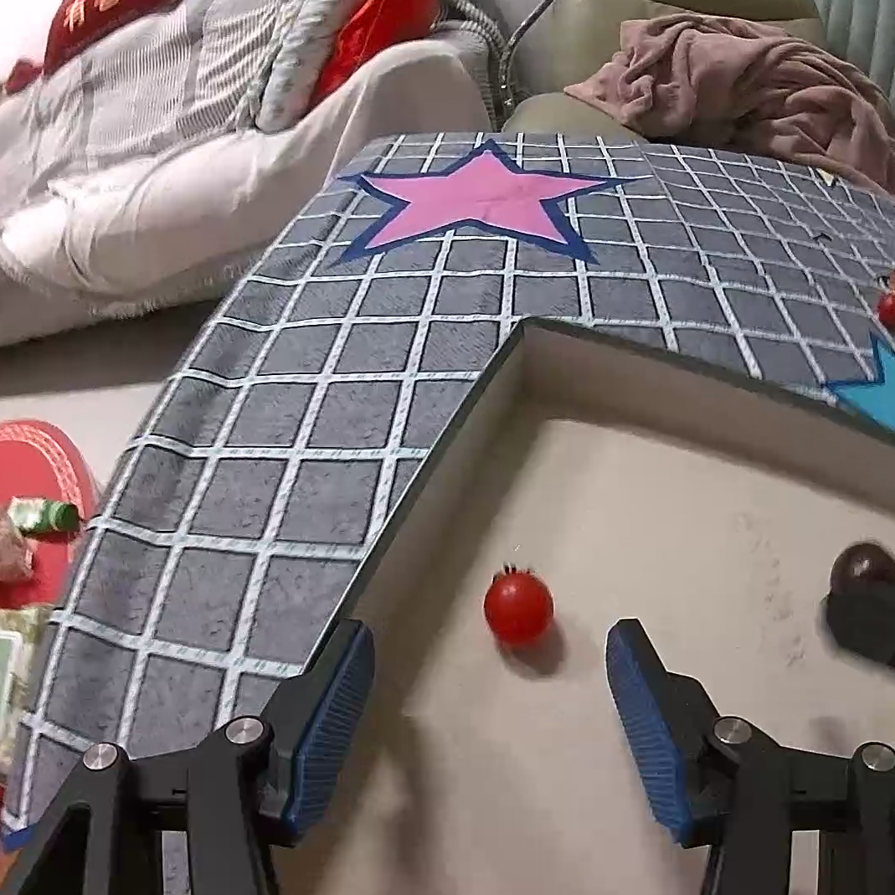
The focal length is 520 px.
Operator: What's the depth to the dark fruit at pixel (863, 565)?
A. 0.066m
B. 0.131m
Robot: B.
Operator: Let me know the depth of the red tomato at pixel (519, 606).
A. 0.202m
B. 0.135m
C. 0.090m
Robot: B.
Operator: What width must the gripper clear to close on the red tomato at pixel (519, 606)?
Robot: 0.020m.
